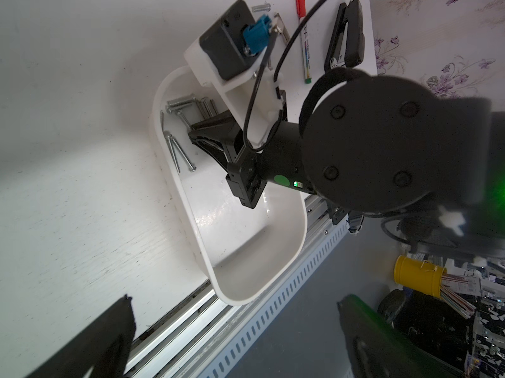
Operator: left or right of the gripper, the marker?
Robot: right
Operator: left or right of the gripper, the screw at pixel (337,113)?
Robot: right
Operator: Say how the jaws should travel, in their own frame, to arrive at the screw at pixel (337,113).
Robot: Right: 50 mm, up: 69 mm and forward: 52 mm.
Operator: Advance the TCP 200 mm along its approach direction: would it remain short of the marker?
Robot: Yes.
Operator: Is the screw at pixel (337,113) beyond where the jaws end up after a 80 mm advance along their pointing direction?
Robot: No.
